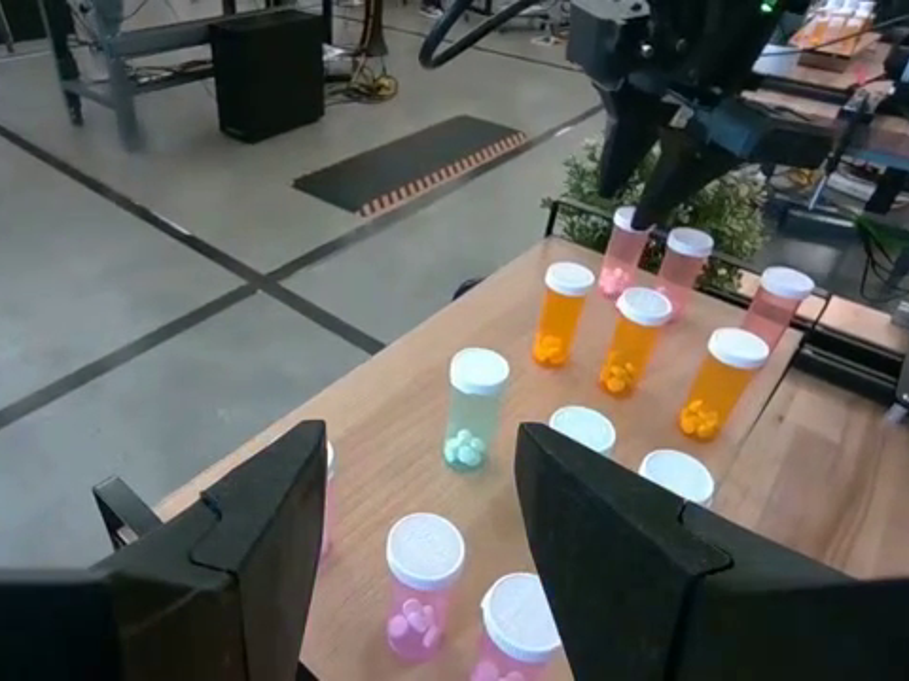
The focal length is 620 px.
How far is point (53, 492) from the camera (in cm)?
147.5
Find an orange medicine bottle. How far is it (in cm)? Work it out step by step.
Position in the image: (569, 277)
Edges: (554, 366), (572, 263)
Size in the image = √((572 - 554)² + (366 - 263)²) = 105 px
Real size ≈ 6.4 cm
Depth = focal length · real size / size in the image = 620 · 6.4 / 105 = 37.8 cm
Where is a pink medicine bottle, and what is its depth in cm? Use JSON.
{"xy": [627, 239], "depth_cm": 40.9}
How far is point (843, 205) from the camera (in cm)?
218.2
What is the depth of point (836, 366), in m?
0.602
